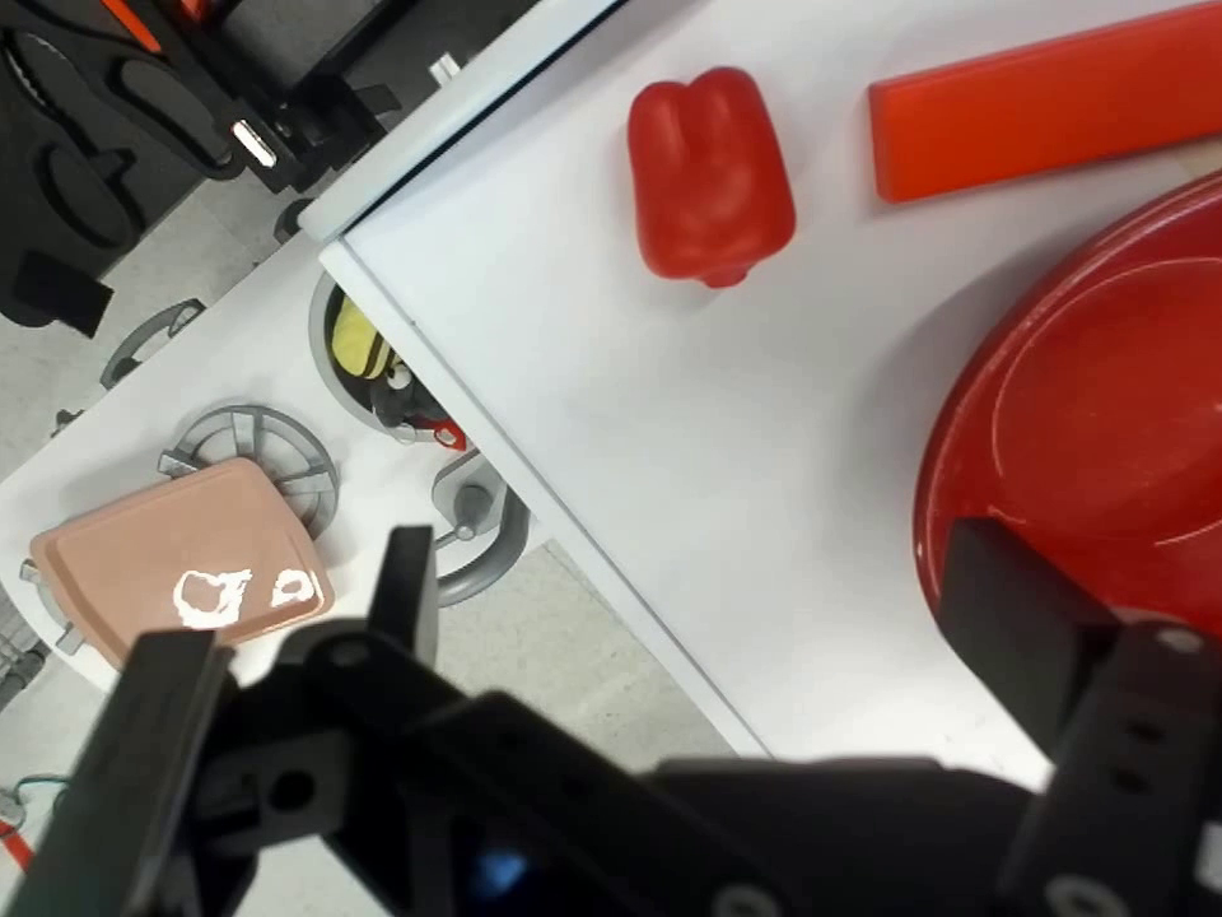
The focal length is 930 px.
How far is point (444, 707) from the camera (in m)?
0.099
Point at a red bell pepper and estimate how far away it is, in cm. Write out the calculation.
Position in the image: (716, 220)
Opposite edges: (683, 84), (731, 285)
Apparent size = √((731 − 683)² + (285 − 84)²) = 207 px
Physical size ≈ 5.0 cm
Distance from the camera = focal length × physical size ÷ apparent size = 930 × 5.0 ÷ 207 = 22.5 cm
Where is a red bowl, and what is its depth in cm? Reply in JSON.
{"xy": [1141, 422], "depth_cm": 25.4}
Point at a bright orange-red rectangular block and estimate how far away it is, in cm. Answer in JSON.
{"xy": [1157, 80], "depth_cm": 22.2}
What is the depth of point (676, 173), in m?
0.224
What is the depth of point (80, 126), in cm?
38.7
